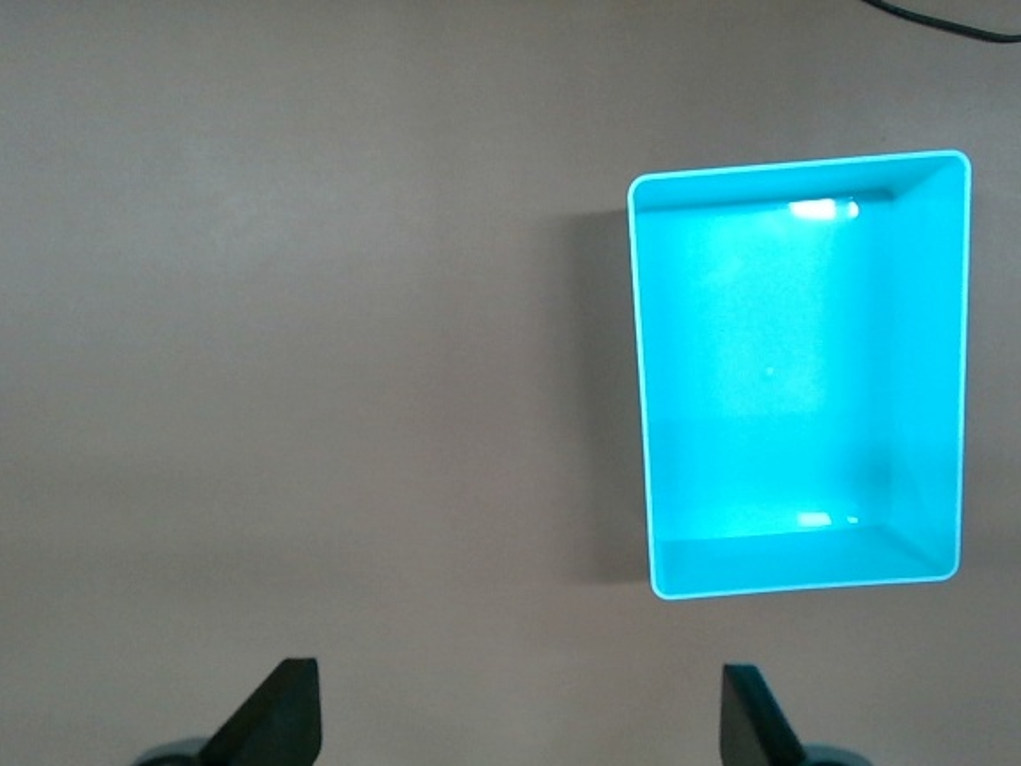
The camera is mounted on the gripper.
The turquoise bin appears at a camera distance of 0.581 metres.
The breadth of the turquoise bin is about 0.248 metres.
